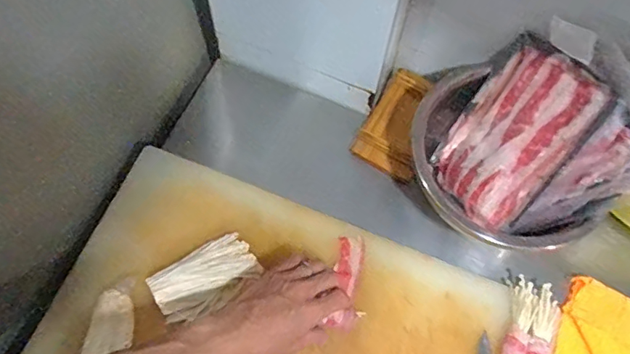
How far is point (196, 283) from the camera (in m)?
0.596
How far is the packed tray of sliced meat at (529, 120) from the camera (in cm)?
62.4
